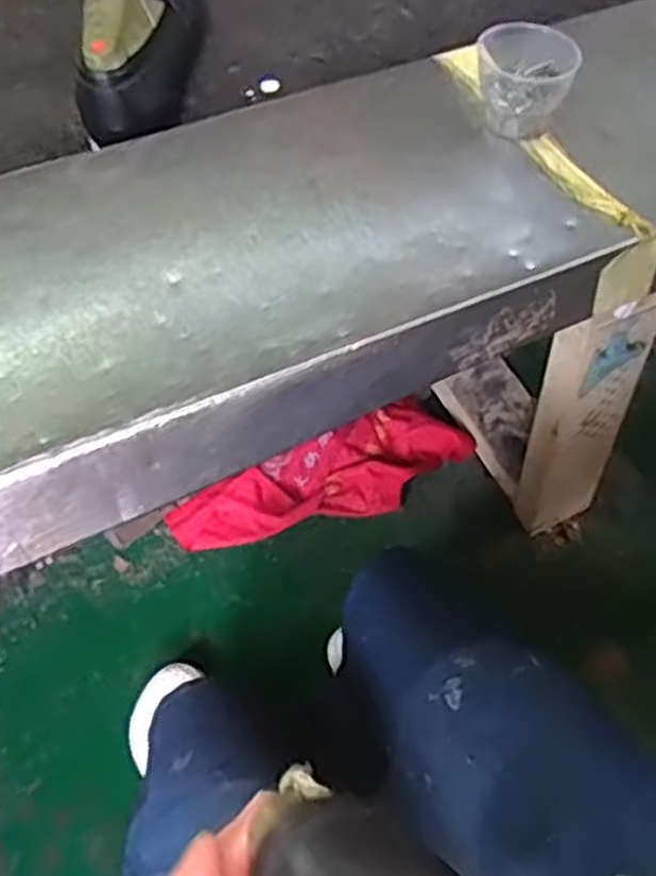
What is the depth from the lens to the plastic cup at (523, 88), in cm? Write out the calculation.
Edge pixels: (522, 21), (522, 139)
True size across the line of sight ~ 7.5 cm
Size in the image = 139 - 21 = 118 px
Focal length ~ 840 px
Depth = focal length * true size / size in the image = 840 * 7.5 / 118 = 53.4 cm
